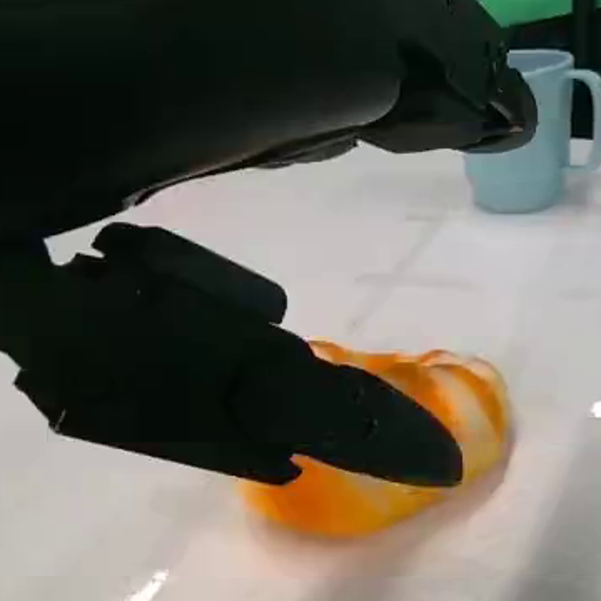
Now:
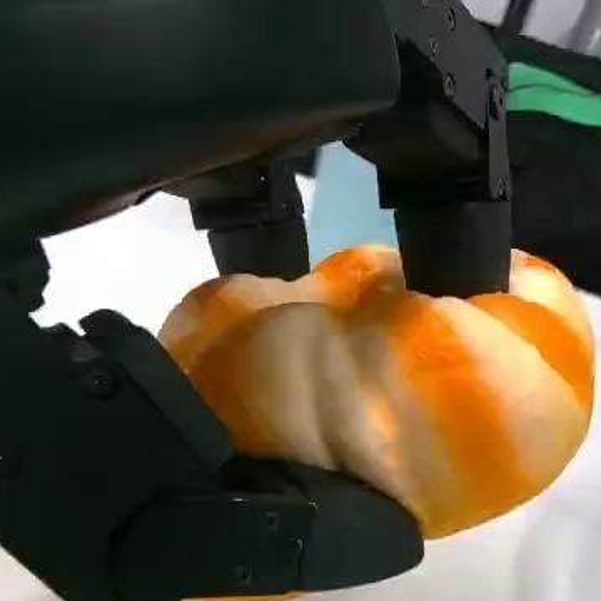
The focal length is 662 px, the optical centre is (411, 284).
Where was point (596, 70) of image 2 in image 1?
out of view
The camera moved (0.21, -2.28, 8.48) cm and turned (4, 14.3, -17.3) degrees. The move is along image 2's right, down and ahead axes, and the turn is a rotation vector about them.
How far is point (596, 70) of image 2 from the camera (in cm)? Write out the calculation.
Same point in image 1: out of view, so can't triangulate
Depth by eye: about 95.4 cm
